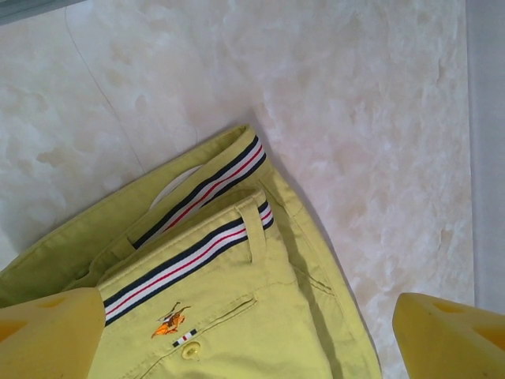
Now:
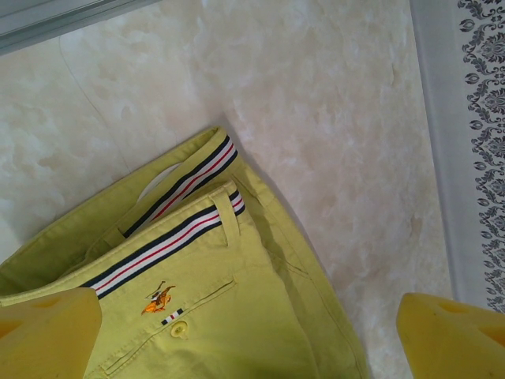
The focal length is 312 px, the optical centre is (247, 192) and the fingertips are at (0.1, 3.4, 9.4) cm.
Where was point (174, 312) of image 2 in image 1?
[187, 333]
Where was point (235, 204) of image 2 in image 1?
[264, 216]
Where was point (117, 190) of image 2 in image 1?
[127, 194]
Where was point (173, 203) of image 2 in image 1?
[191, 210]
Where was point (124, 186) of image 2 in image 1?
[136, 190]
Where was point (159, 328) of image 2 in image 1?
[170, 350]
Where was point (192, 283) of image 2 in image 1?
[209, 302]
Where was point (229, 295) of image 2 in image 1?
[247, 314]
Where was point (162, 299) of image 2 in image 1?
[175, 320]
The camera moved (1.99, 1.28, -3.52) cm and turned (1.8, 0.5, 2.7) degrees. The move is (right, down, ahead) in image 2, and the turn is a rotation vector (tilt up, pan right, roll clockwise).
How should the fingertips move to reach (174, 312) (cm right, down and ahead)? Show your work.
In image 1: (187, 333)
Lens distortion: small
With the camera's turn undone = (187, 333) rotated by (-1.8, -0.5, -2.7) degrees = (190, 348)
Parallax in y = 348 - 312 = 36 px
Pixels from centre = 348 - 192 = 156 px
Depth = (focal length · move down - pixels from centre · move ahead) / parallax = (312 · 1.28 - 156 · (-3.52)) / 36 = (399.36 - (-549.12)) / 36 = 948.48 / 36 = 26.3 cm
Right of the camera ≈ -6.2 cm
Down from the camera ≈ 10.3 cm
From the fingertips = (right, down, depth) - fingertips = (-6.2, 10.3, 26.3) - (0.1, 3.4, 9.4) = (-6.3, 6.9, 16.9) cm
Between the fingers? no
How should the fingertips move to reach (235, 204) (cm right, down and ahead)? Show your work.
In image 1: (264, 216)
Lens distortion: small
With the camera's turn undone = (264, 216) rotated by (-1.8, -0.5, -2.7) degrees = (263, 225)
Parallax in x = 263 - 235 = 28 px
Pixels from centre = 263 - 247 = 16 px
Depth = (focal length · move right - pixels from centre · move ahead) / parallax = (312 · 1.99 - 16 · (-3.52)) / 28 = (620.88 - (-56.32)) / 28 = 677.2 / 28 = 24.2 cm
Right of the camera = (x - centre x) · depth / focal length = (235 - 247) · 24.2 / 312 = -0.9 cm
Down from the camera = (y - centre y) · depth / focal length = (204 - 192) · 24.2 / 312 = 0.9 cm
From the fingertips = (right, down, depth) - fingertips = (-0.9, 0.9, 24.2) - (0.1, 3.4, 9.4) = (-1.0, -2.5, 14.8) cm
Between the fingers? no
